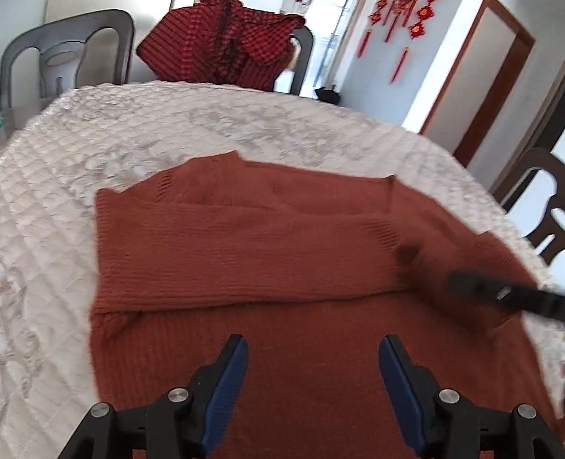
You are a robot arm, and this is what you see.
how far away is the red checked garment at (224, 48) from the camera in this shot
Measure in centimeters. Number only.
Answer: 65.3
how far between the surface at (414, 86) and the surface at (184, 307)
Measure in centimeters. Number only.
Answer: 267.5
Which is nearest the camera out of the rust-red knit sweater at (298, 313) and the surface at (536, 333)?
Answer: rust-red knit sweater at (298, 313)
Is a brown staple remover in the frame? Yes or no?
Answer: No.
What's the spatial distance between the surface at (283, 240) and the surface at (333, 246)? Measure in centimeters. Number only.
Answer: 3.6
